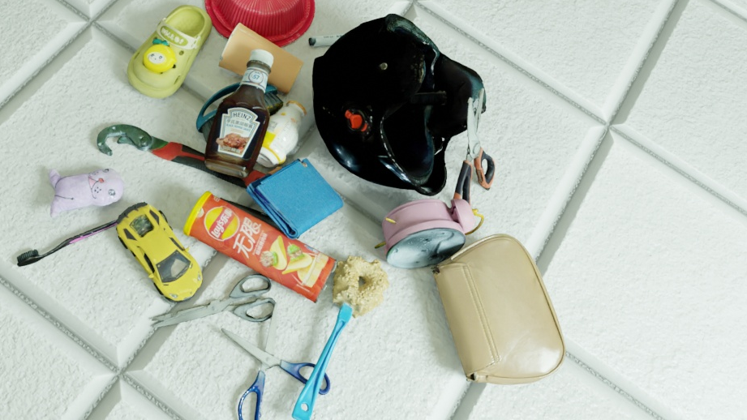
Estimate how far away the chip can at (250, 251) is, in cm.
106.1
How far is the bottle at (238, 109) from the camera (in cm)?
110.7
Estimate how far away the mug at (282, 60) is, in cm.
120.0
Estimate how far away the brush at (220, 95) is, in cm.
116.4
